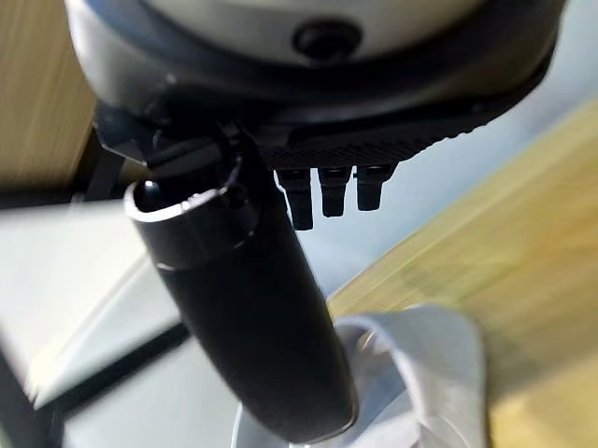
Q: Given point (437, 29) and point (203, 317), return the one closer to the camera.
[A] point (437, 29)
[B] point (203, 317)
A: A
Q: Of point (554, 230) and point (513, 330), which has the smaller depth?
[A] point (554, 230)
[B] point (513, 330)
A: B
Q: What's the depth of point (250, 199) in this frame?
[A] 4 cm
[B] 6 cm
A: B
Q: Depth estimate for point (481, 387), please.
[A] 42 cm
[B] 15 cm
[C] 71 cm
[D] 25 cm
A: B
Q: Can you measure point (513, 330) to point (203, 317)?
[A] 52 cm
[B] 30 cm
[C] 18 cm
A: C
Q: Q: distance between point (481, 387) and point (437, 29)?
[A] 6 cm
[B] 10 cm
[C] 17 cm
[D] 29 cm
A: C
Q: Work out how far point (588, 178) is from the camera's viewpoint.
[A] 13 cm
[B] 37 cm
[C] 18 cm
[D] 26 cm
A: C
